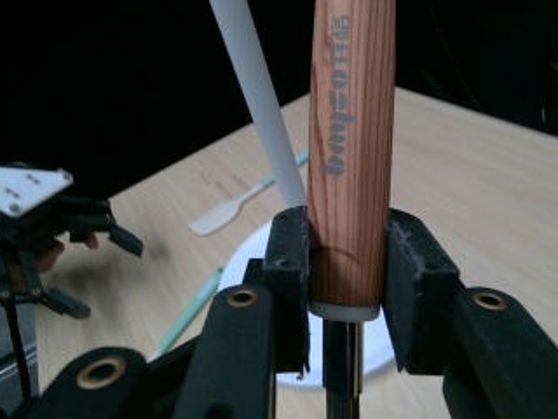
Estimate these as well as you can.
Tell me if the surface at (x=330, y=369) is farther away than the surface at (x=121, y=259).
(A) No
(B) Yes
(A)

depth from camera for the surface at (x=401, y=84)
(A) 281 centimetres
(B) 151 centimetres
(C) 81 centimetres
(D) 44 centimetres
(B)

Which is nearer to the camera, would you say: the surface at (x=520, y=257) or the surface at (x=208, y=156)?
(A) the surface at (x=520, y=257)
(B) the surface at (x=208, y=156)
(A)

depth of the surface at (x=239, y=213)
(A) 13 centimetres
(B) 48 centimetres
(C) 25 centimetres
(B)

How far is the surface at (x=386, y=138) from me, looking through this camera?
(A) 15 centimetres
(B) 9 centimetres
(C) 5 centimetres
(B)

